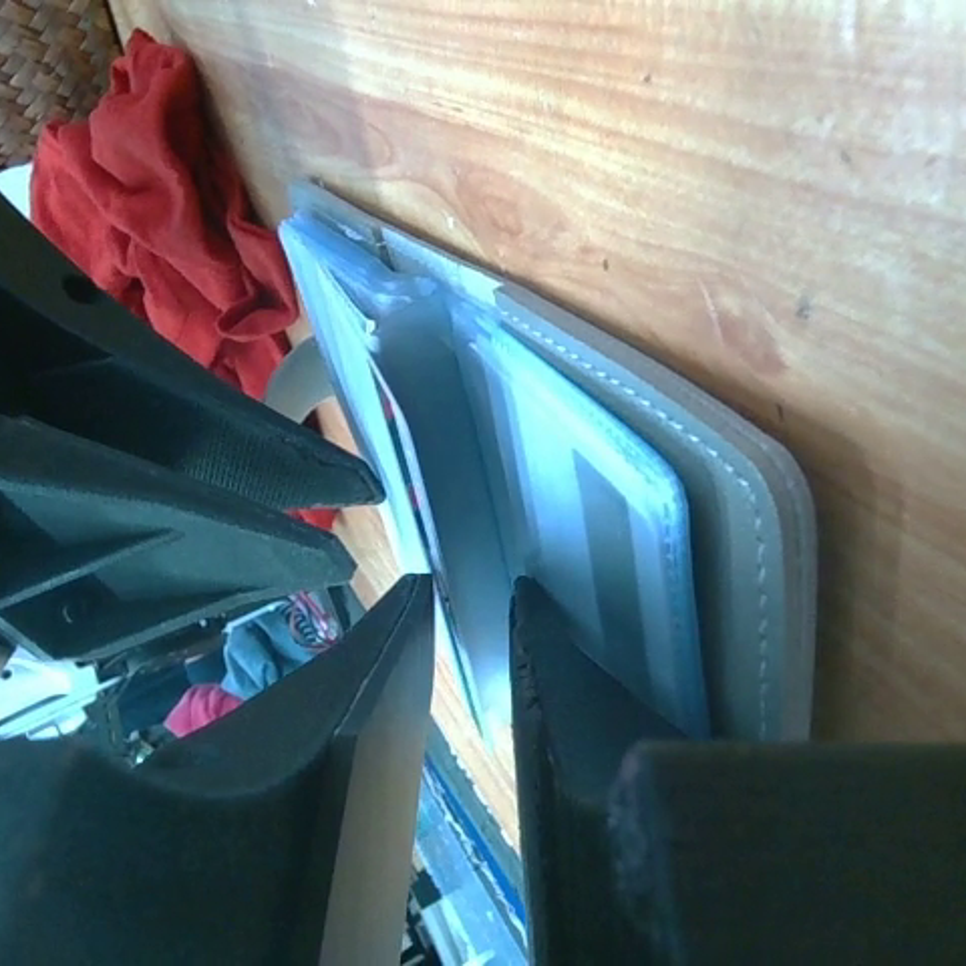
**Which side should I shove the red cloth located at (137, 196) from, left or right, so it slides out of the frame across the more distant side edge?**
Left

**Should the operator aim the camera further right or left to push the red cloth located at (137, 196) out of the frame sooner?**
Right

